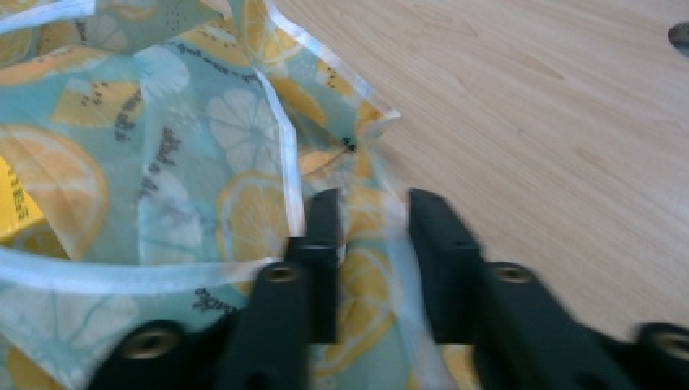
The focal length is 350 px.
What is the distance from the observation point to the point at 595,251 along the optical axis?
19.1cm

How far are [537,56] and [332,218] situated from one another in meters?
0.253

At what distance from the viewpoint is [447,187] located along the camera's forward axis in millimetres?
212

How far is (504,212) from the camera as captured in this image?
0.204 metres

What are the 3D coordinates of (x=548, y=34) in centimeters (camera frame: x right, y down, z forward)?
(16.1, -12.5, 27.5)

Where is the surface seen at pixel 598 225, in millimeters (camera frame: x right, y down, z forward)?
(144, 17, 199)

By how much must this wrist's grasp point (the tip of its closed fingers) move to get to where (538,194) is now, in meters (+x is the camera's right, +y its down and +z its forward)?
(0.107, -0.007, 0.096)

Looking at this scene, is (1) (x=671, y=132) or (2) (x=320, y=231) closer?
(2) (x=320, y=231)

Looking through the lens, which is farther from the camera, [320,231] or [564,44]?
[564,44]

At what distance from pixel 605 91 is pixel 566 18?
0.080 metres

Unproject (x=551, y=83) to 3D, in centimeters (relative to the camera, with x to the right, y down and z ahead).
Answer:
(14.8, -7.9, 25.0)

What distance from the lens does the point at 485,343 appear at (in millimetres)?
70

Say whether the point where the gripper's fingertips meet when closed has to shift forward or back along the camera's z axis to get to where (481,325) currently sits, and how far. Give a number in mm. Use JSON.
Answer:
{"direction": "back", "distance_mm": 41}

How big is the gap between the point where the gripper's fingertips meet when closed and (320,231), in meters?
0.032

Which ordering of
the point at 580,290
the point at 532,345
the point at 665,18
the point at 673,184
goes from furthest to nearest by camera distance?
the point at 665,18 → the point at 673,184 → the point at 580,290 → the point at 532,345

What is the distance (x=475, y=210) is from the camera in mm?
205

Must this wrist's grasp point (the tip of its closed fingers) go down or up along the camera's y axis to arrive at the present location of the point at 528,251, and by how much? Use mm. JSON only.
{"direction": "down", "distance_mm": 24}

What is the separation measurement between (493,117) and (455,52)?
0.066m

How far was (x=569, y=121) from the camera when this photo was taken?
23.4 centimetres

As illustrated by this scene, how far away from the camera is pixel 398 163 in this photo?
22.1 centimetres

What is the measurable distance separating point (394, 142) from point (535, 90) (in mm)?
111

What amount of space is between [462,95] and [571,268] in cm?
13.0

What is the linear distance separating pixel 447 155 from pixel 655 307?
131mm

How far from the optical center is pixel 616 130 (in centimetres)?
22.9

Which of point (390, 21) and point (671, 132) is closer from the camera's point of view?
point (671, 132)

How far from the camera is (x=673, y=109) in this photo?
23.7 centimetres

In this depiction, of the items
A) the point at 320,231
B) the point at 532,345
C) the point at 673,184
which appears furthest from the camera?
the point at 673,184
